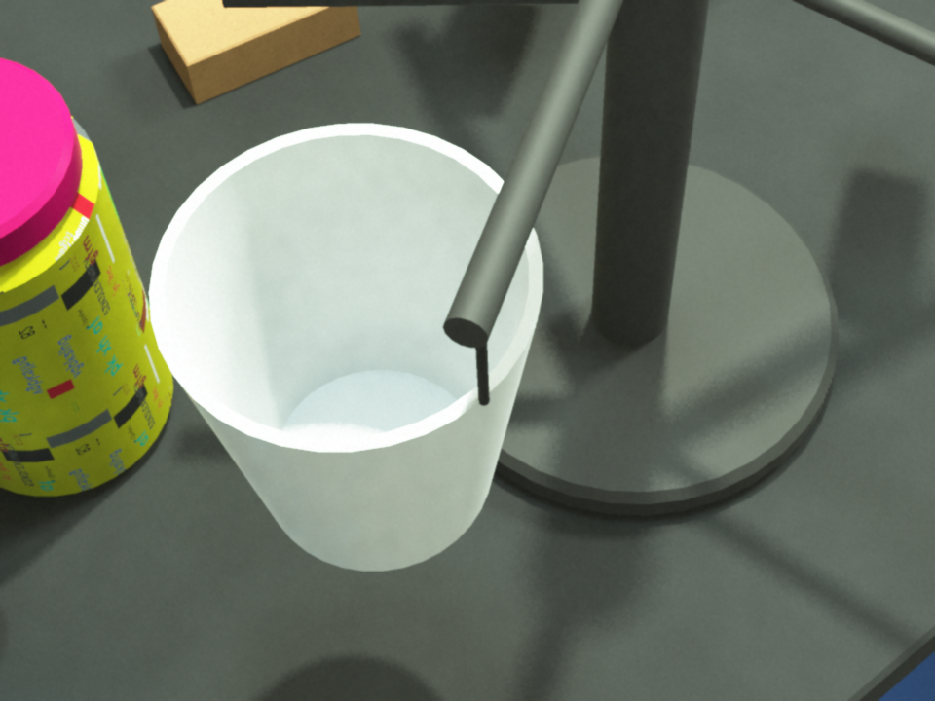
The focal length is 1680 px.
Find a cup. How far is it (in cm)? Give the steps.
Pixel: (346, 335)
Edge pixels: (248, 150), (488, 491)
Apparent size = √((488 − 248)² + (491 − 150)²) = 417 px
True size ≈ 10.1 cm
Depth = focal length × true size / apparent size = 1680 × 10.1 / 417 = 40.7 cm
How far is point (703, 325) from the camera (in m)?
0.569
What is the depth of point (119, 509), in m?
0.555
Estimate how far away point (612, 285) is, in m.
0.540
